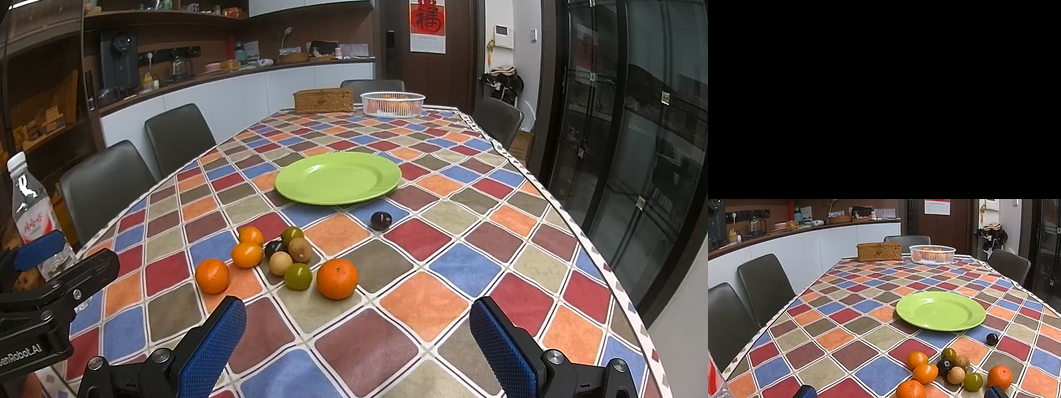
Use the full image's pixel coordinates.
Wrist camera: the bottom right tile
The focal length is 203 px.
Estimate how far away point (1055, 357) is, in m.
0.334
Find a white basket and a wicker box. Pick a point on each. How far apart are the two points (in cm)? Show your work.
White basket: pixel (931, 254), depth ≈ 100.7 cm
Wicker box: pixel (878, 251), depth ≈ 109.5 cm
Difference in the image plane ≈ 29.0 cm
Depth difference = 109.5 − 100.7 = 8.8 cm
Distance = √(difference in the image plane² + depth difference²) = √(29.0² + 8.8²) = 30.3 cm
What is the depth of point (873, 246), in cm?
107.8
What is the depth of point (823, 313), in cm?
53.0
